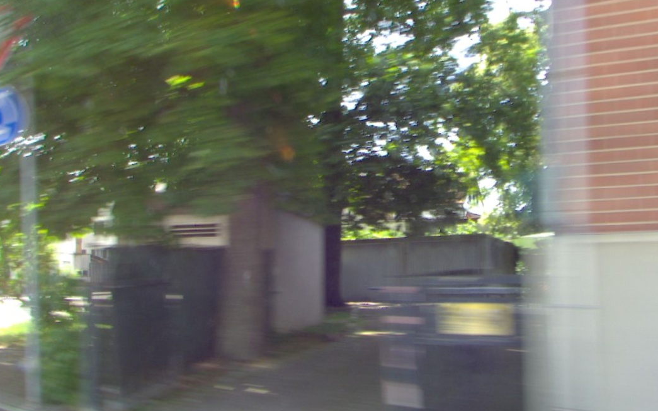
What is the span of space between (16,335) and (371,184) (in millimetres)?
10385

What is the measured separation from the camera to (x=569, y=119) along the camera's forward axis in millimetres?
4000

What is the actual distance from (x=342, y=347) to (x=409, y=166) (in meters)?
9.02

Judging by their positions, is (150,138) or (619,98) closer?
(619,98)

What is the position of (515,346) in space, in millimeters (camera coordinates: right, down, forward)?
(1284, 932, 4161)

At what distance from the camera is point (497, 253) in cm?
2359

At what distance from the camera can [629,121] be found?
3.95 meters

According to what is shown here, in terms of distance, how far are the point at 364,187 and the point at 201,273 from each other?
1183cm

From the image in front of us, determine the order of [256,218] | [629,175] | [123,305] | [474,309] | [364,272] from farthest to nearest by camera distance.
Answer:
1. [364,272]
2. [256,218]
3. [123,305]
4. [474,309]
5. [629,175]

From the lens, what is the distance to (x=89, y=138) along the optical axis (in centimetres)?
617

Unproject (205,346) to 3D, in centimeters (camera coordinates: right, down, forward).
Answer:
(-153, 168, 755)

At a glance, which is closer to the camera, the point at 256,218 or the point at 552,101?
the point at 552,101

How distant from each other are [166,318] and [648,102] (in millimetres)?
4933

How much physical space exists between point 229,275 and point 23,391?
263cm

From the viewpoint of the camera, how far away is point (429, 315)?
4.79 m

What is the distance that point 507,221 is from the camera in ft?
109

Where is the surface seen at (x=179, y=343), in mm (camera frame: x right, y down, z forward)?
(-1701, 1516, 6964)

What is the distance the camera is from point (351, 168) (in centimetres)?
1497

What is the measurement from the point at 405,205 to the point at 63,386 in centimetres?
1118

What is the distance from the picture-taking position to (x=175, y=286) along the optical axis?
7057 mm

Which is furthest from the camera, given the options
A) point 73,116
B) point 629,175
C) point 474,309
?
point 73,116

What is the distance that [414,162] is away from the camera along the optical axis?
17.5 m

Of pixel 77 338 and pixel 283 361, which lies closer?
pixel 77 338
